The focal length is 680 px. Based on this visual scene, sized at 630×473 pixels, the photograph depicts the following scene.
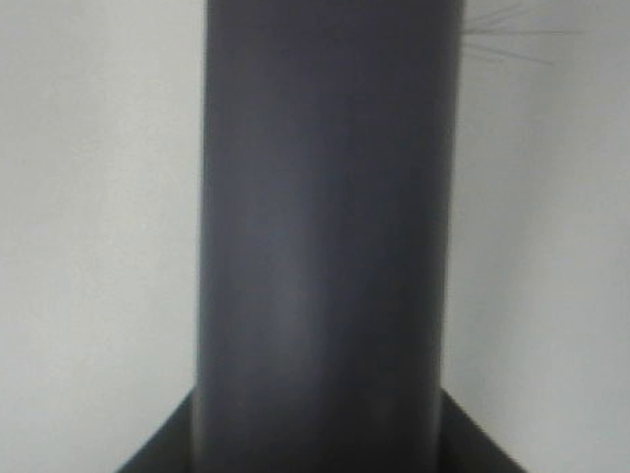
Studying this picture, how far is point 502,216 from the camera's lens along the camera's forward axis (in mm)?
272

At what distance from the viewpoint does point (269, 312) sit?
0.08m

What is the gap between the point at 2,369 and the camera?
287 mm

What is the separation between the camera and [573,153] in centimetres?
26.7

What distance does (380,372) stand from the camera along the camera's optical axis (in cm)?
8.4

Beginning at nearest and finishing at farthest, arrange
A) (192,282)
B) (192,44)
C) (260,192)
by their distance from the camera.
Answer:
1. (260,192)
2. (192,44)
3. (192,282)

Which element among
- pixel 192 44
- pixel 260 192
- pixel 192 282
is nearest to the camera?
pixel 260 192

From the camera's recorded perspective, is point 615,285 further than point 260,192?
Yes

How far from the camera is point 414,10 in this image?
8.1cm

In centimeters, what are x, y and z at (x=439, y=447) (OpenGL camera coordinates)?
(1.6, -2.8, -9.1)

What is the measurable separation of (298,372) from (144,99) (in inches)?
7.98

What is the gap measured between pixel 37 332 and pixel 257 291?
23.1 centimetres

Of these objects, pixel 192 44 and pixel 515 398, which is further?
pixel 515 398

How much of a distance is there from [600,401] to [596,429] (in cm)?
1.3

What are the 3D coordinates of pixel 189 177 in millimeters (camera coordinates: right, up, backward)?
(-49, 23, -268)

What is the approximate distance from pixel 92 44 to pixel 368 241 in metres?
0.21

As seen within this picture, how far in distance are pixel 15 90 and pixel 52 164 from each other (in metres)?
0.03

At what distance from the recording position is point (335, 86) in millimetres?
78

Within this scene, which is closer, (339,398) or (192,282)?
(339,398)

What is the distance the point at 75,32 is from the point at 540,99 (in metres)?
0.18

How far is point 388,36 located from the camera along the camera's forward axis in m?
0.08

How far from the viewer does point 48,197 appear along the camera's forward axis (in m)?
0.27

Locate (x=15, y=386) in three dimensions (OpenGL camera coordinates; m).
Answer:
(-0.126, -0.063, -0.289)
